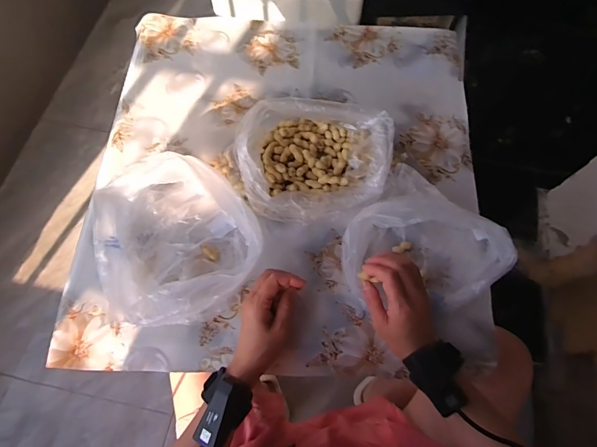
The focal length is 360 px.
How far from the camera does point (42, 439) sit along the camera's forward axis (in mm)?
928

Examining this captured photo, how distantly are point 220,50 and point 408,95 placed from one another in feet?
1.193

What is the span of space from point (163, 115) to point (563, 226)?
3.107 ft

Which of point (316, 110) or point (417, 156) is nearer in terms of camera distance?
point (316, 110)

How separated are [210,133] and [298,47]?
244 mm

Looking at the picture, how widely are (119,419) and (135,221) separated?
0.691 metres

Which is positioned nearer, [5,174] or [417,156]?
[417,156]

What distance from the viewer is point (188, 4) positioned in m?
1.552

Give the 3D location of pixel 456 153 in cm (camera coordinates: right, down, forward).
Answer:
(26.4, -11.7, 60.0)

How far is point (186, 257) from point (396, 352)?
0.303 metres

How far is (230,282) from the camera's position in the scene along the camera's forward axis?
1.468ft

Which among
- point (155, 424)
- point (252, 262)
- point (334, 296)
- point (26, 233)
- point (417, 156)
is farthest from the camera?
point (26, 233)

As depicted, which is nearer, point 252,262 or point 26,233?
point 252,262

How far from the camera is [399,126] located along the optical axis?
0.622 m

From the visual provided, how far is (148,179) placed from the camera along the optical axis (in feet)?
1.684

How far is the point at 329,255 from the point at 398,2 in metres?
1.183

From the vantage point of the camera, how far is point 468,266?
1.678ft

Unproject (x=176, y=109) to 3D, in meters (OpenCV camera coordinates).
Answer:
(-0.215, -0.200, 0.629)

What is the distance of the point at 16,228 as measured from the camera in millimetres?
1123

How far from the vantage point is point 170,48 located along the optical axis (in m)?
0.688

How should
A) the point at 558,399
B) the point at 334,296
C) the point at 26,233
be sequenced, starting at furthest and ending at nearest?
1. the point at 26,233
2. the point at 558,399
3. the point at 334,296

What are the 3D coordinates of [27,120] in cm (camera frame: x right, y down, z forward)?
(-92.1, -34.9, 121.5)

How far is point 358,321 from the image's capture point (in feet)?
1.604
